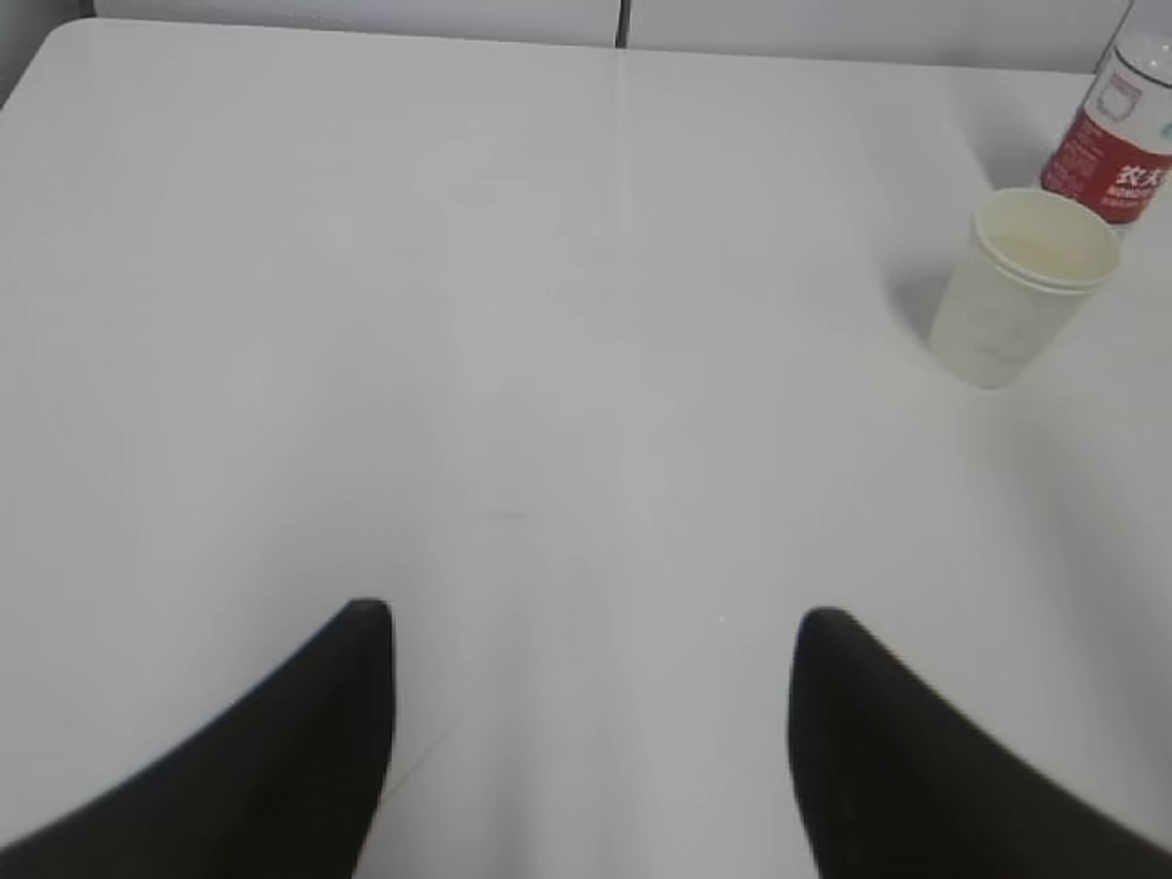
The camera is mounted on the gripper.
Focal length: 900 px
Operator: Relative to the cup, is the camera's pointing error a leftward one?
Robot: yes
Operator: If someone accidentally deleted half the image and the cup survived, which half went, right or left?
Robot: left
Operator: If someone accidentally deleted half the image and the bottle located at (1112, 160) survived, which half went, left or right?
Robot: left
